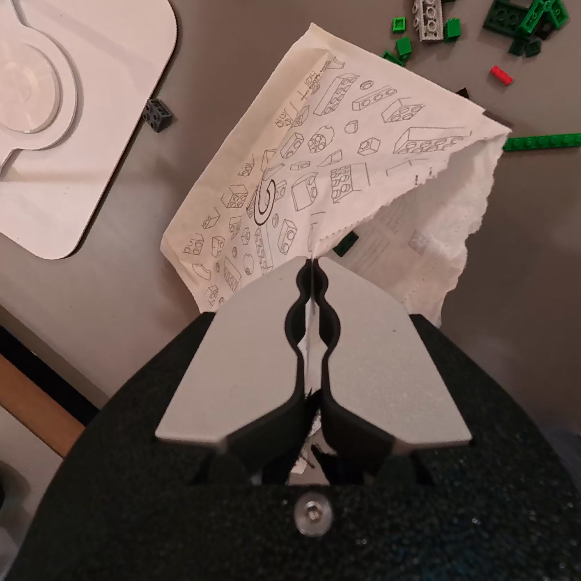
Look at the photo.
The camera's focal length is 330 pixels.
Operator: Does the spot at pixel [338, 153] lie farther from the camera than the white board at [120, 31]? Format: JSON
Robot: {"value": false}
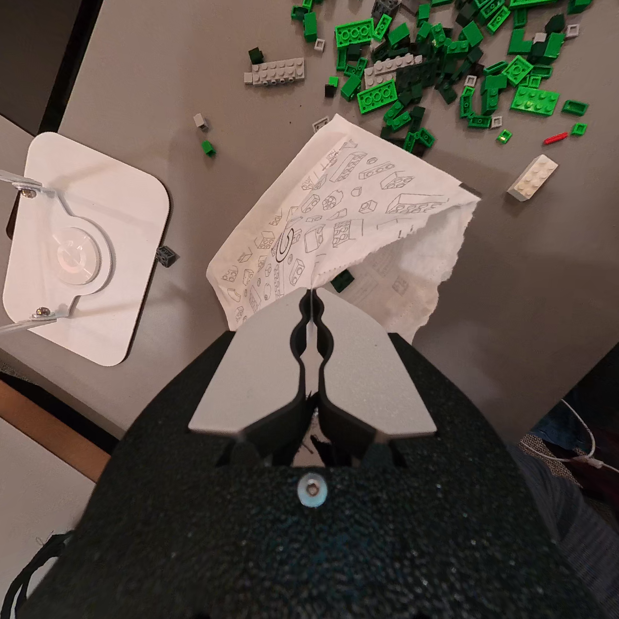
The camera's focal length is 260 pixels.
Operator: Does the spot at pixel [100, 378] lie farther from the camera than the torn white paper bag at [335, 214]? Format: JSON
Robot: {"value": true}
